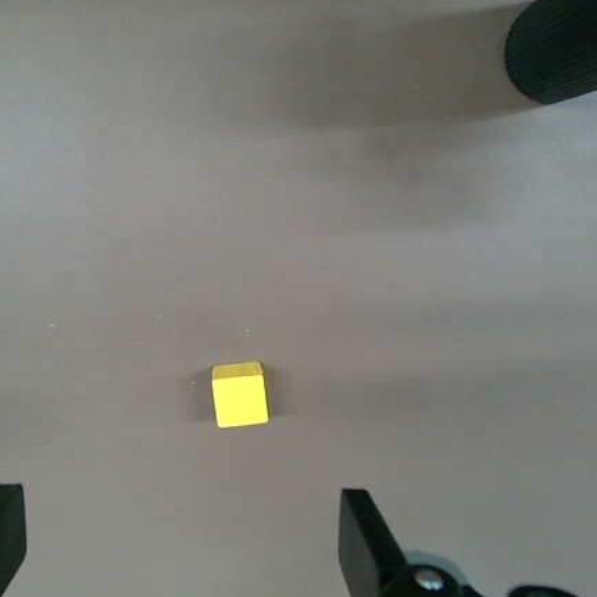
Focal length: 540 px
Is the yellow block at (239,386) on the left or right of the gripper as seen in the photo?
My answer: right.
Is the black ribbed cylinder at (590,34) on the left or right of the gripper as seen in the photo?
My answer: right.
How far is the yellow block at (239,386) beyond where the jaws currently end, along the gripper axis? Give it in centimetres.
Roughly 34.4 cm ahead of the tips.
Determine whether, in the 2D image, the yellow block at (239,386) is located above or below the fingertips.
The yellow block at (239,386) appears above the fingertips in the 2D image.
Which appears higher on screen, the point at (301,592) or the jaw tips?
In the 2D image, the jaw tips appear higher than the point at (301,592).
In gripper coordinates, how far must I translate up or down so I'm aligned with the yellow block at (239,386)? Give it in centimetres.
Go 5.7 cm down.
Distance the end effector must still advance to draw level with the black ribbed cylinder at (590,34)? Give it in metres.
0.245 m more.
